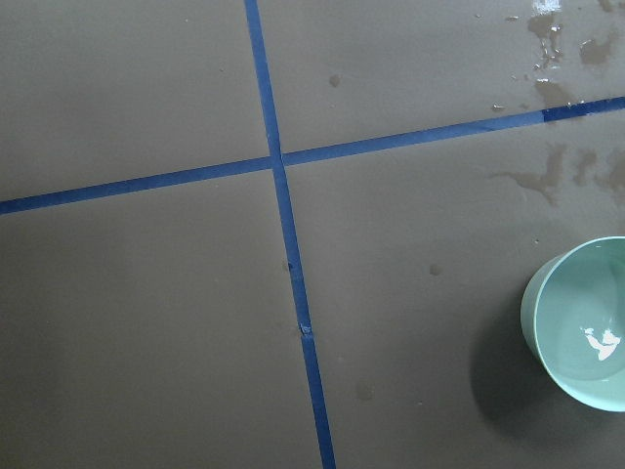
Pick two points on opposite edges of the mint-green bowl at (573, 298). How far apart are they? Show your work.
Physical size ≈ 10.8 cm
Edges: (572, 249), (572, 396)
Size in the image = 396 - 249 = 147 px
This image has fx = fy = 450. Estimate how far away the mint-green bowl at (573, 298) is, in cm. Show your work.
Depth = focal length · physical size / size in the image = 450 · 10.8 / 147 = 33.1 cm
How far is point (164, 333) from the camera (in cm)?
34.7
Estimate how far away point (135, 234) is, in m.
0.349
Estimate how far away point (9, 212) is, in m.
0.349
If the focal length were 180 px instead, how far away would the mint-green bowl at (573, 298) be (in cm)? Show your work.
Depth = focal length · physical size / size in the image = 180 · 10.8 / 147 = 13.2 cm
